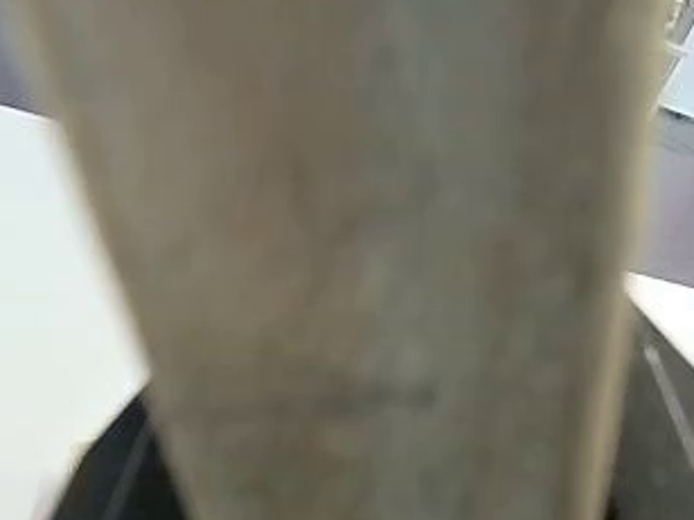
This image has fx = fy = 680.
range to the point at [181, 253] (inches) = 1.8
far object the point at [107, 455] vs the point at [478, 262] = point at [107, 455]
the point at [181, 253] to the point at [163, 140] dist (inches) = 0.3
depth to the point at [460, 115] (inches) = 1.6
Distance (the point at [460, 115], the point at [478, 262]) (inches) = 0.4
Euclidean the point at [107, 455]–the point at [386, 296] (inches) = 1.4
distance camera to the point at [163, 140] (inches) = 1.7
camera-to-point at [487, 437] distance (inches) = 2.1
